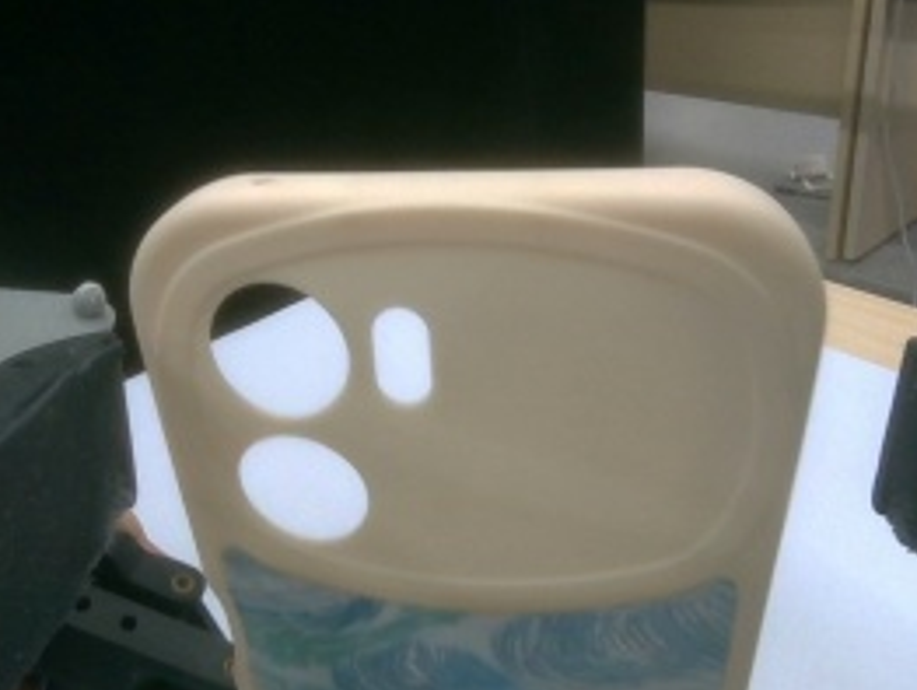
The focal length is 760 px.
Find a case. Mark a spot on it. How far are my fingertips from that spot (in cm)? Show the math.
Where the fingertips would meet: at (490, 349), depth ≈ 11.2 cm
Case: at (477, 429), depth ≈ 7.6 cm
Forward = object depth - fingertip depth = 7.6 - 11.2 = -3.6 cm
Right of the fingertips ≈ -0.4 cm
Down from the fingertips ≈ 0.6 cm
Distance = √(forward² + right² + down²) = √((-3.6)² + (-0.4)² + 0.6²) = 3.7 cm
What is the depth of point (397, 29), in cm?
131.6
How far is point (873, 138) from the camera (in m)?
1.60
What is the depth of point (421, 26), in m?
1.35
